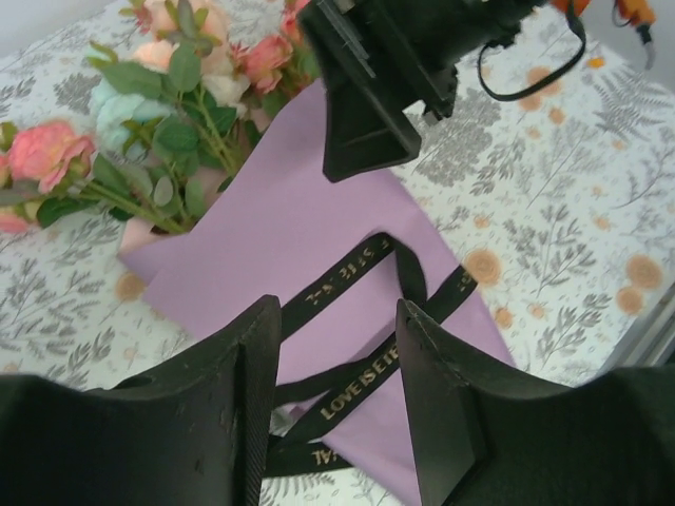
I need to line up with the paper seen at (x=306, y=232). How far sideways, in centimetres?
2.9 cm to the left

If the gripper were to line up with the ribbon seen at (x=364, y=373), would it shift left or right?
right

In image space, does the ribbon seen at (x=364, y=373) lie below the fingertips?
yes

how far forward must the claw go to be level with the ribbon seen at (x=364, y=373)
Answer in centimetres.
6.4 cm

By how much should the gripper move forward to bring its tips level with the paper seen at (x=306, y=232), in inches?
7.1 in

